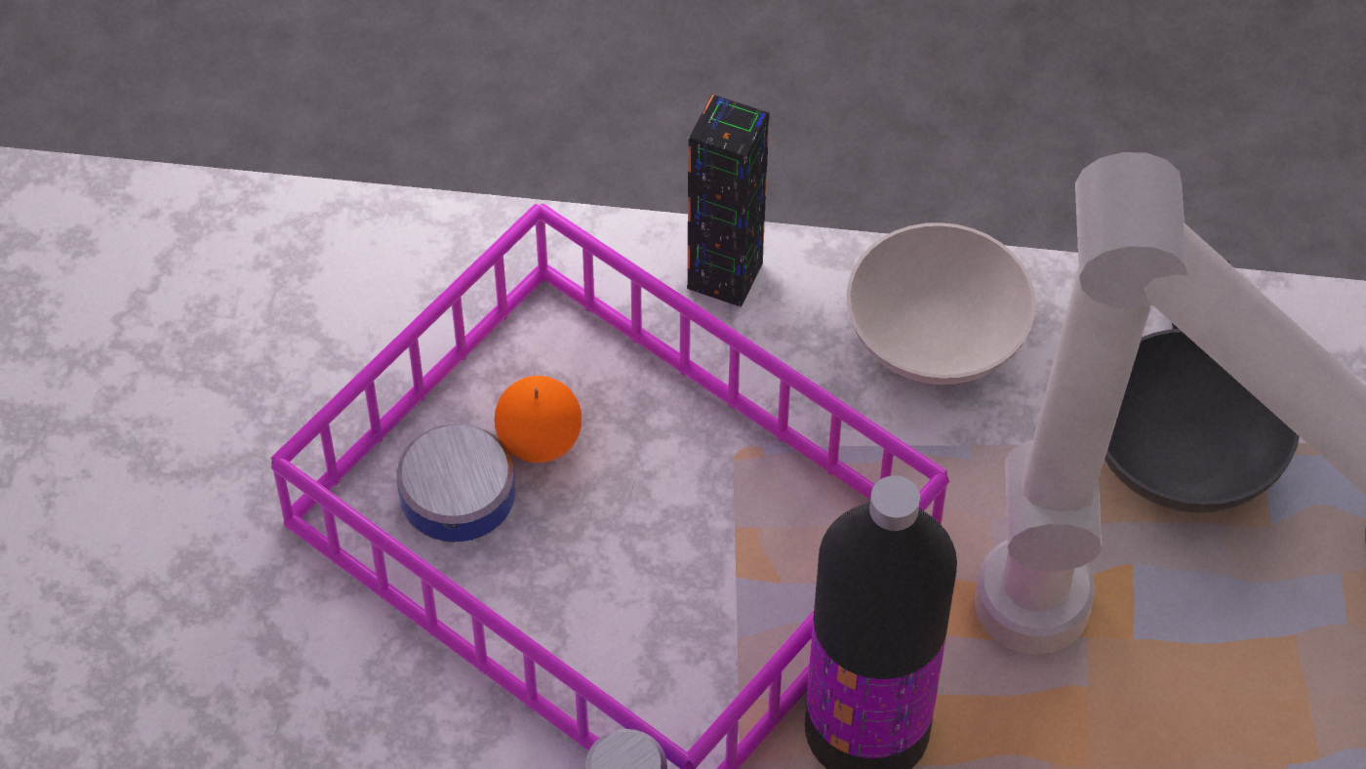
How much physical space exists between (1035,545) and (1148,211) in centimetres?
34.4

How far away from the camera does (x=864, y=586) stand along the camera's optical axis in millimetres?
1849

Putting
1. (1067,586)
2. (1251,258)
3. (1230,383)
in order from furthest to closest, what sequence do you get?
1. (1251,258)
2. (1230,383)
3. (1067,586)

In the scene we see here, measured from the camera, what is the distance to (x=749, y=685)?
6.534 ft

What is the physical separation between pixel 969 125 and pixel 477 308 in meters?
1.30

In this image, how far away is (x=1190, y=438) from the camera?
2.20 metres

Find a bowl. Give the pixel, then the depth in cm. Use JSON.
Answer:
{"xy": [1194, 431], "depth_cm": 220.6}

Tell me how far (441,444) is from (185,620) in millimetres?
222

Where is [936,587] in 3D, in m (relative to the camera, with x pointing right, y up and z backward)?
(0.159, -0.127, -1.859)

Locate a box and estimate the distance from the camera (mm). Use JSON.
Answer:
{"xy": [726, 199], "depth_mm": 2165}

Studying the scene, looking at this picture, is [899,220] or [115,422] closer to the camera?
[115,422]

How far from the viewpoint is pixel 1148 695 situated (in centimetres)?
209.0

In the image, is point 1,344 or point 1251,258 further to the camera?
point 1251,258

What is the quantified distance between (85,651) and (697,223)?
1.778 feet

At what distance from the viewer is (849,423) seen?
211.1 centimetres

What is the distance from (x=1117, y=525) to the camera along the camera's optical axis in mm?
2166

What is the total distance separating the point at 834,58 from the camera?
3.50 m

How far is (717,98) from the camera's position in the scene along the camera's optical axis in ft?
7.03

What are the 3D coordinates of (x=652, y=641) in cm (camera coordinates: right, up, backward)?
(-2.2, -18.3, -211.2)
